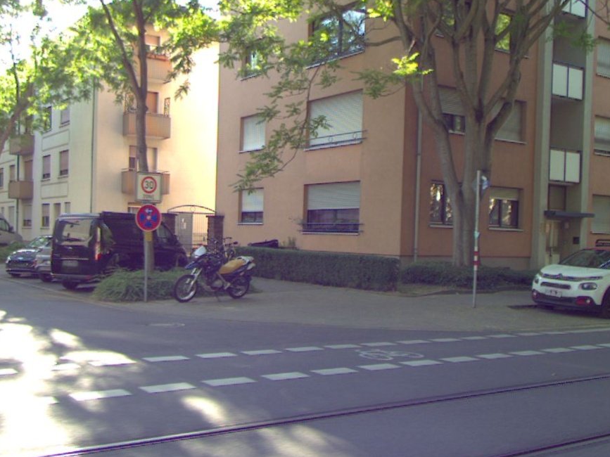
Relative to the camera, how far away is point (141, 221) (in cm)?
1552

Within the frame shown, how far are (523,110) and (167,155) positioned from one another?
1819 cm

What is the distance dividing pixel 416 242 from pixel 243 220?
844 centimetres

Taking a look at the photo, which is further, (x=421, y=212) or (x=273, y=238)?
(x=273, y=238)

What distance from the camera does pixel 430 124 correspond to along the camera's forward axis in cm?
1975

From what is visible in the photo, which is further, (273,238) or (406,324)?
(273,238)

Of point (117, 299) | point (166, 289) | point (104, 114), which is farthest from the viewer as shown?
point (104, 114)

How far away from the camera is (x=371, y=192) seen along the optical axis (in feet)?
74.0

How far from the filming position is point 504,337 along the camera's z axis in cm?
1111

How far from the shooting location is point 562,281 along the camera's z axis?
16178 mm

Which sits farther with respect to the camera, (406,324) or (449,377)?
(406,324)

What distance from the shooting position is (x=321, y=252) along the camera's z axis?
19.9 m

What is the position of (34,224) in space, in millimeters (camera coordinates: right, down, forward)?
(-16803, -258, 41176)

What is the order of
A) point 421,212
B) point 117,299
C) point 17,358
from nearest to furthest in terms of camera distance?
1. point 17,358
2. point 117,299
3. point 421,212

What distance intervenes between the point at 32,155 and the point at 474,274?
31484 mm

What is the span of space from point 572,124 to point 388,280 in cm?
1269

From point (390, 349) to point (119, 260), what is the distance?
1144 centimetres

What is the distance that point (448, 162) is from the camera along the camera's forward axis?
19.9 meters

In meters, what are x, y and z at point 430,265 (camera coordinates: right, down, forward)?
(3.34, 0.97, 19.50)

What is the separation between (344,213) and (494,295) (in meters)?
7.64

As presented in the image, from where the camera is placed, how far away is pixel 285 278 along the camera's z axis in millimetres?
21067

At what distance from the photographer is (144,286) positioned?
15830mm

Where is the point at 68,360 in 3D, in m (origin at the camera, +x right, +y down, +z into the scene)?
(-2.73, 1.47, 7.70)
